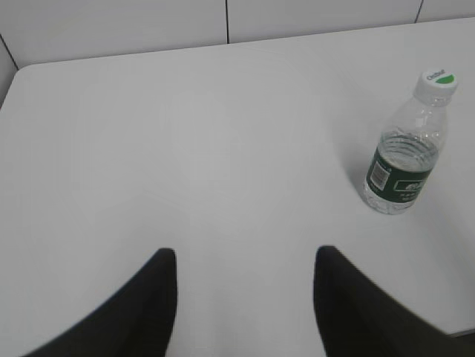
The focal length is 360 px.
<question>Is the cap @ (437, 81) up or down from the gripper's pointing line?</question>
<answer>up</answer>
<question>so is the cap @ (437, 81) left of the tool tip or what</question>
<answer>no</answer>
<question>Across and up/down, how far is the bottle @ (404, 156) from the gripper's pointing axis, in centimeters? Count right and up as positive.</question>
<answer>16.2, -4.6</answer>
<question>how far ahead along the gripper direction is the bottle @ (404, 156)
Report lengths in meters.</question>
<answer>0.247</answer>
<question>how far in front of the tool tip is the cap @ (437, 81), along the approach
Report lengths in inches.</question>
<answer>9.6</answer>
